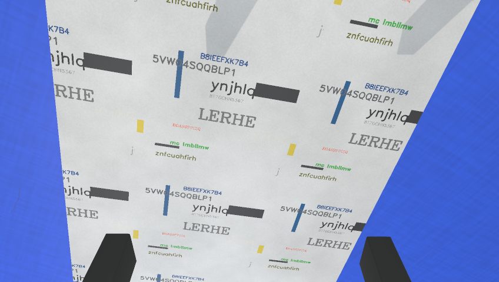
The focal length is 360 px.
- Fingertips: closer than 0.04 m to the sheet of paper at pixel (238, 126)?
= No
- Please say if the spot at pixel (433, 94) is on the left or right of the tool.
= right
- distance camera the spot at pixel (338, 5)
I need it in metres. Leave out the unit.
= 0.180
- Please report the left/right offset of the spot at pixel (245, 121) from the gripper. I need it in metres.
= left by 0.003
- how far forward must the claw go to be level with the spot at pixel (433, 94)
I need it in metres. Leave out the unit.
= 0.098
